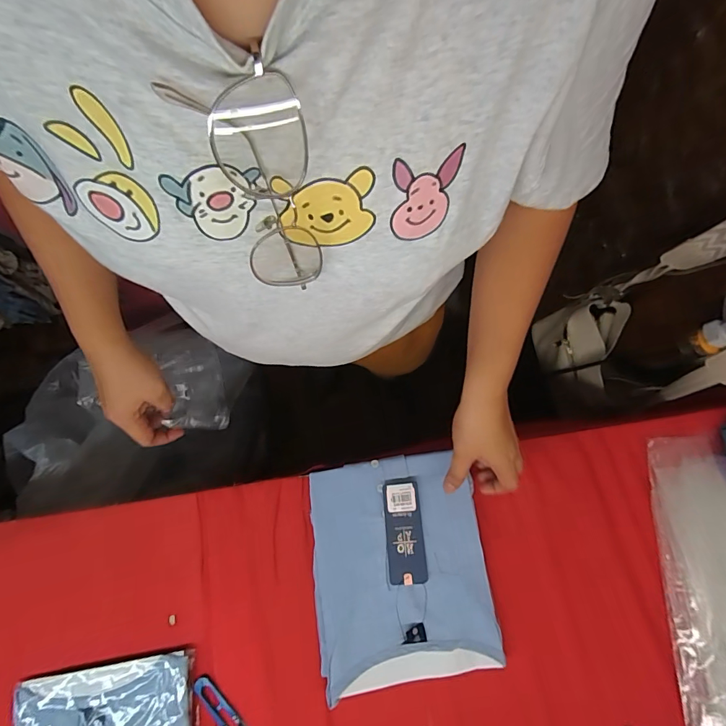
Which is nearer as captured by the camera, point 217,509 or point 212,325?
point 212,325

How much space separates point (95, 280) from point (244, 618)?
1.487 feet

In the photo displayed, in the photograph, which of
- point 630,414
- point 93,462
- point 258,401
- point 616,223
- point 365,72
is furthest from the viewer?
point 258,401

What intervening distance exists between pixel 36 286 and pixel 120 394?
1.294 m

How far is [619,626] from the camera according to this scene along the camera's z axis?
1.617 ft

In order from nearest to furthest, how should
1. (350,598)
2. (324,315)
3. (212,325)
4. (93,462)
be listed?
(324,315)
(212,325)
(350,598)
(93,462)

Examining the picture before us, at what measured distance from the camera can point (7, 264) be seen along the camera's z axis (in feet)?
4.163

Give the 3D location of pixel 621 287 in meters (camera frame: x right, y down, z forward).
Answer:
(0.436, -0.128, 0.677)

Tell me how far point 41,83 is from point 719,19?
27.79 inches

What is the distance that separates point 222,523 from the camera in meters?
0.558

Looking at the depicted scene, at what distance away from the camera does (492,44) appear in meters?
0.184

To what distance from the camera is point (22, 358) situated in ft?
5.710

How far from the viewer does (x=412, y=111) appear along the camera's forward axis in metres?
0.202

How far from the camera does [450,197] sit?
24.2 centimetres

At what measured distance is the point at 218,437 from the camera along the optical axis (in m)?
1.072

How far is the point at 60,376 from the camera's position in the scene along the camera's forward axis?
1.022 m

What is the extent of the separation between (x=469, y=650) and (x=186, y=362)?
0.516 m

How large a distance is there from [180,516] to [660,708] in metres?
0.634

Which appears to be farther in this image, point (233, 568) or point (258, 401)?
point (258, 401)

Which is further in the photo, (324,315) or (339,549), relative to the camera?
(339,549)

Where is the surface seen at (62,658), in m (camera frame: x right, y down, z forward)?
(-0.387, 0.381, 0.518)

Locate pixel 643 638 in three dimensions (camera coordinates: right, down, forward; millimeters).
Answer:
(339, 333, 486)

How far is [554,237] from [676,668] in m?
0.520
